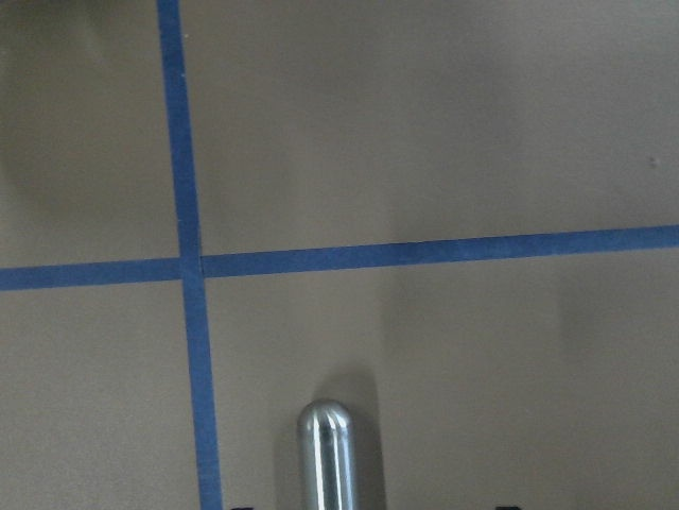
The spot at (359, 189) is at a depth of 21.7 cm.
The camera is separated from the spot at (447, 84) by 21.6 cm.
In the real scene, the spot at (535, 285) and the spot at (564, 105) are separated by 8.0 cm, point to point.
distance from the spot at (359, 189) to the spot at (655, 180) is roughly 13.1 cm
